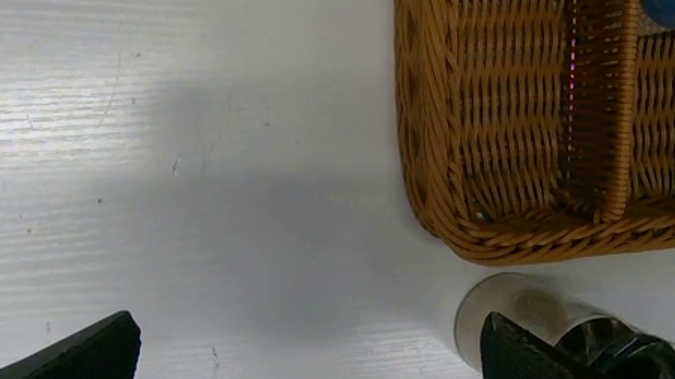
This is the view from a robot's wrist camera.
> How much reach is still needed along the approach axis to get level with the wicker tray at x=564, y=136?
0.184 meters.
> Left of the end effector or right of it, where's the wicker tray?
Right.
